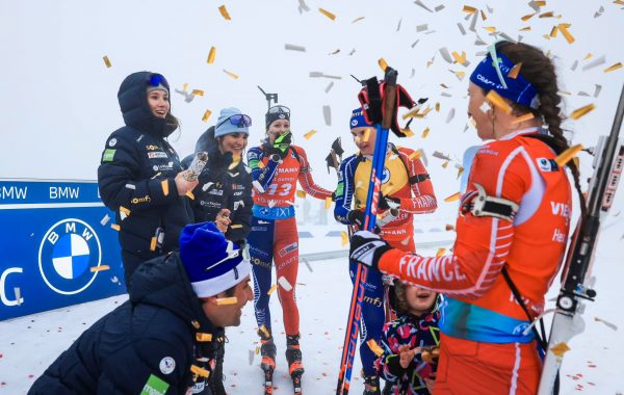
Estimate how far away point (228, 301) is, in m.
1.849
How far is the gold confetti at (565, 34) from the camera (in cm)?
252.9
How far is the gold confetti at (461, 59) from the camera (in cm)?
272.9
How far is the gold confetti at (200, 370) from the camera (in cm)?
182.8
